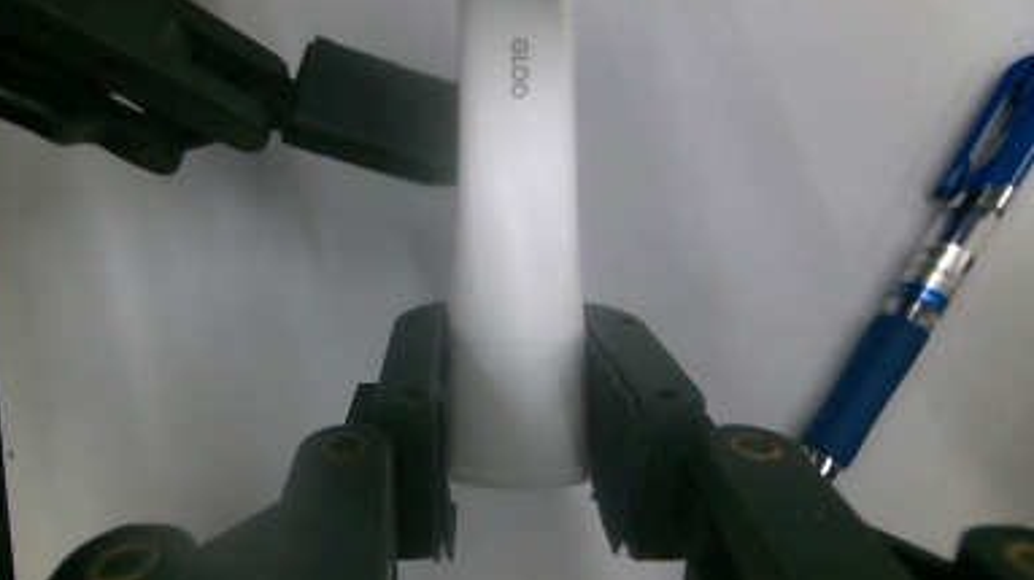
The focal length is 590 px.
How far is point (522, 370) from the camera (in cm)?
7.9
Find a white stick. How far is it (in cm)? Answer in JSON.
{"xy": [514, 303], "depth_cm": 8.1}
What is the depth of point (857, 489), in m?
0.143
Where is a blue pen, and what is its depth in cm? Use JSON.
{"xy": [981, 182], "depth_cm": 14.2}
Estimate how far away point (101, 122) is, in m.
0.111
